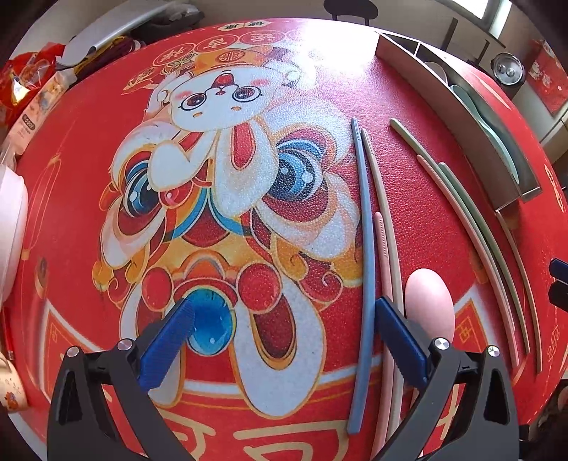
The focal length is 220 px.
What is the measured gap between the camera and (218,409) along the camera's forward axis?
9.3 centimetres

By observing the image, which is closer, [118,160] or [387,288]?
[387,288]

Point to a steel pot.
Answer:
[506,69]

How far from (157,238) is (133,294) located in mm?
41

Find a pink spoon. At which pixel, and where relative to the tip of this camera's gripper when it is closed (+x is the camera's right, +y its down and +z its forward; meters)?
(431, 305), offset (0.085, 0.004, -0.032)

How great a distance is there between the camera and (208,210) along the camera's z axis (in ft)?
0.436

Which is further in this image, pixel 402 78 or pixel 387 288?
pixel 402 78

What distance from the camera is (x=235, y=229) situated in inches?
5.06

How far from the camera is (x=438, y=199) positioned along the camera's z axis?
0.135 metres

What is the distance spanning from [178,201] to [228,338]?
3.68 inches

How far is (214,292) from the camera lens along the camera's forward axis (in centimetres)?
11.7

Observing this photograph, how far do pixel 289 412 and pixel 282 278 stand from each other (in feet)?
0.264

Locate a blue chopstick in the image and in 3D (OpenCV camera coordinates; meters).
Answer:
(365, 266), at (0.048, 0.017, 0.119)

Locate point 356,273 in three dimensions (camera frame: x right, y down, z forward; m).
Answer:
(0.043, 0.021, 0.120)

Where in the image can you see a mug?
(10,390)

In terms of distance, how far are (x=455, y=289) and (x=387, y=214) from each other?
7.5cm

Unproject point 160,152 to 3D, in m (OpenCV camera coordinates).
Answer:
(-0.101, -0.069, 0.151)

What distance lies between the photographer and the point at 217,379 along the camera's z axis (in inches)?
3.94

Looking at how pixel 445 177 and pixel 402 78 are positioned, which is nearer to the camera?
pixel 445 177

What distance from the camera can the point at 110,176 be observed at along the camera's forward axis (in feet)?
0.479

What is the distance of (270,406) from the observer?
95 millimetres

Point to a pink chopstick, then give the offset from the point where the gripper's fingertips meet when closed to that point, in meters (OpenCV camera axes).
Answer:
(385, 270), offset (0.061, -0.015, -0.013)
